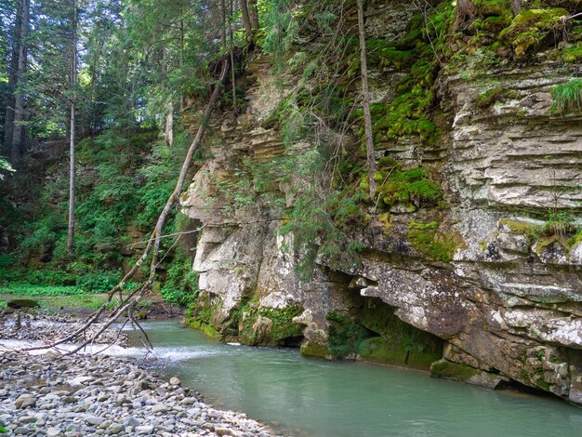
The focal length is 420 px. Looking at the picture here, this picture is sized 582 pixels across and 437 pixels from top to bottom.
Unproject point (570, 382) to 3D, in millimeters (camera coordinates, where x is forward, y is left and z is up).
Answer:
(6559, -4352, -2556)

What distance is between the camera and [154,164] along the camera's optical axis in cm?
2339

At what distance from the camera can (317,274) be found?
10625 mm

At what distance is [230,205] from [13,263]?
15.0 m

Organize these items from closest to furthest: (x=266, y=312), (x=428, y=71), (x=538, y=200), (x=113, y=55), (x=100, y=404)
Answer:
(x=100, y=404)
(x=538, y=200)
(x=428, y=71)
(x=266, y=312)
(x=113, y=55)

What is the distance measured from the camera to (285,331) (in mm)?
11281

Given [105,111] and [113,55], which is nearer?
[113,55]

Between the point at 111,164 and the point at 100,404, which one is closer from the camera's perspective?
the point at 100,404

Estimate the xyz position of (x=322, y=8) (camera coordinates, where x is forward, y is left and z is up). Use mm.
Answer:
(11422, -845, 5688)

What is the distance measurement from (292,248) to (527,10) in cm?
709

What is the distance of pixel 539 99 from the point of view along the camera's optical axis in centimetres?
701

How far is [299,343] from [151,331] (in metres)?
5.21

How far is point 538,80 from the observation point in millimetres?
7156

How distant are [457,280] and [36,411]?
22.9 feet

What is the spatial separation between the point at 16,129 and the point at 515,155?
93.2 ft

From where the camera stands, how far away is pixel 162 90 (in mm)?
14492

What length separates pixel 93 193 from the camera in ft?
79.4

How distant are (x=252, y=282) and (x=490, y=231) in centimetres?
730

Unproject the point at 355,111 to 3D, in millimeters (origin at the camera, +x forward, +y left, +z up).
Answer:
(10992, -1687, 2804)

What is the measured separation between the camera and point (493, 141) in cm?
750

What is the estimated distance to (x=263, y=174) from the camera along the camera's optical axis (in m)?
12.8

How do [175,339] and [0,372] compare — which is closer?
[0,372]

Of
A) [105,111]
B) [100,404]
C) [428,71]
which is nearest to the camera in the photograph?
[100,404]
